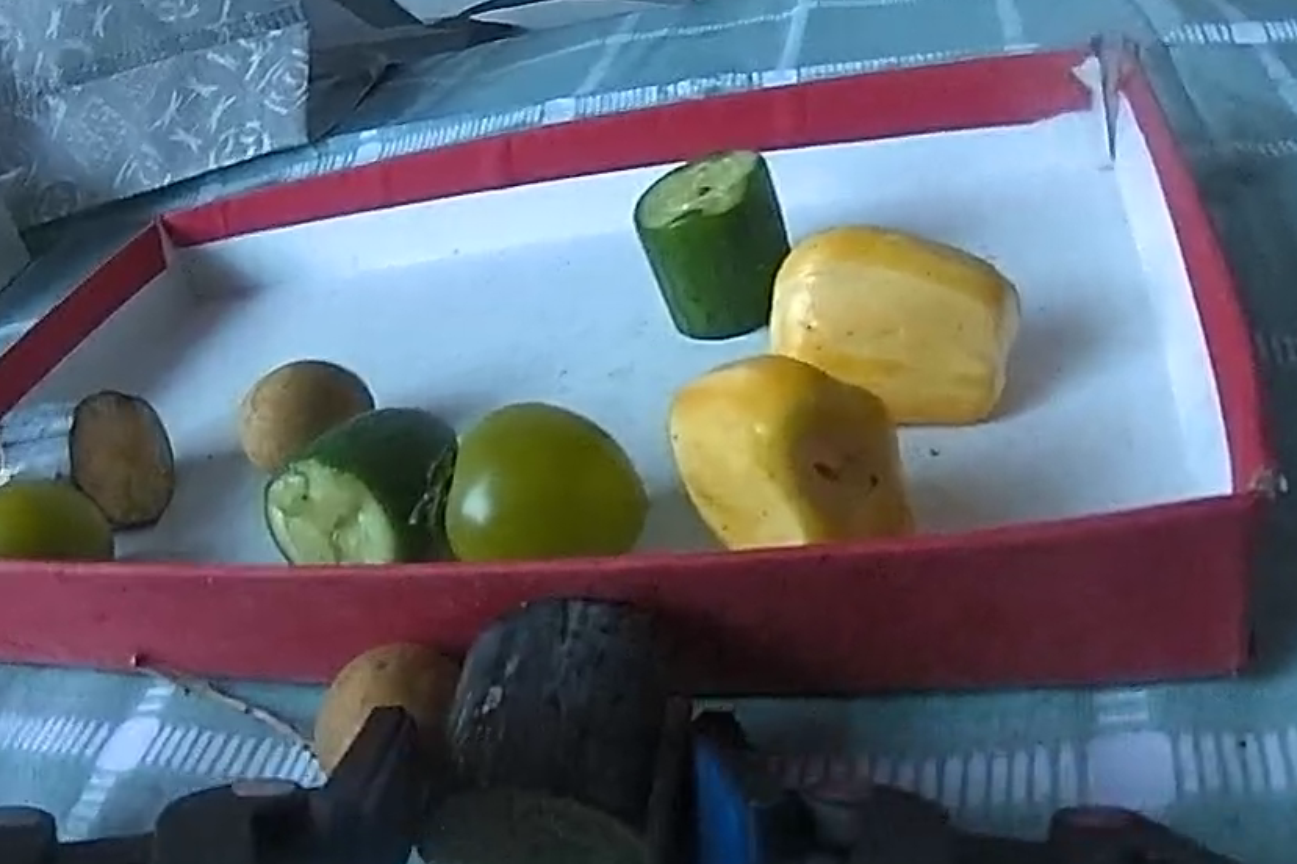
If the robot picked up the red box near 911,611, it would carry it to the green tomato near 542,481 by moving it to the left in the frame.
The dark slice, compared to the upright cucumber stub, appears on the left side in the image.
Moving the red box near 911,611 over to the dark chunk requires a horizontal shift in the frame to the left.
